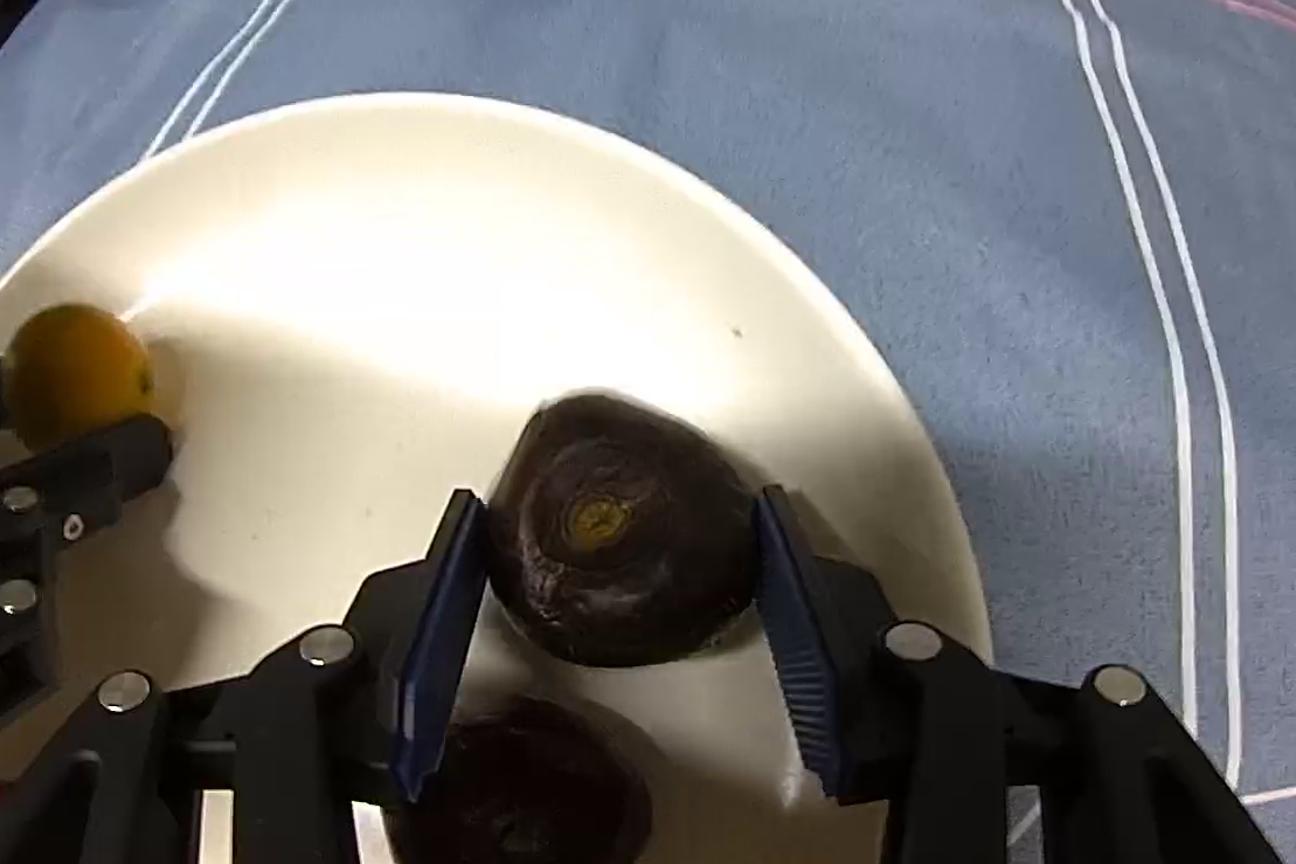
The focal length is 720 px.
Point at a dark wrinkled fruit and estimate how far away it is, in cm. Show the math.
Position in the image: (622, 546)
Edges: (490, 533), (750, 526)
Apparent span = sqrt((750 - 490)^2 + (533 - 526)^2) = 260 px
Physical span: about 4.0 cm
Distance from the camera = focal length * physical span / apparent span = 720 * 4.0 / 260 = 11.1 cm
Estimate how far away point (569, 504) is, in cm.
10.7
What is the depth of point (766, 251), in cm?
12.5
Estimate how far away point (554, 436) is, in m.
0.114
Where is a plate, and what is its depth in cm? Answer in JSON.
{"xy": [355, 288], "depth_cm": 15.5}
